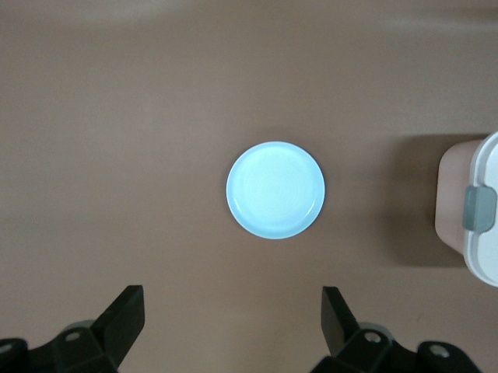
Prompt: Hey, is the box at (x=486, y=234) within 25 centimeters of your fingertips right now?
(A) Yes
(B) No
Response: (B)

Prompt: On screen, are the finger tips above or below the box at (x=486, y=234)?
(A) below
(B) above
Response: (A)

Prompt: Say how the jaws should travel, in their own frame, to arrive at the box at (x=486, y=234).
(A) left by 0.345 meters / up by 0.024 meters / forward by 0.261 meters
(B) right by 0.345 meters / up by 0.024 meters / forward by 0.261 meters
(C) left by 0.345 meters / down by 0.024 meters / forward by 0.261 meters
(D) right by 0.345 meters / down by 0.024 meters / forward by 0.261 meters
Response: (D)

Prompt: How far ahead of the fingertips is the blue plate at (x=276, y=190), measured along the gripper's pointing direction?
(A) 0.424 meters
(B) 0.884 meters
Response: (A)

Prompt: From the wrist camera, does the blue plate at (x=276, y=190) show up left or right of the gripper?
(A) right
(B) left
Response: (A)

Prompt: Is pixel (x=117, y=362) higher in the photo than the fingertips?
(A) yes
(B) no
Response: (B)

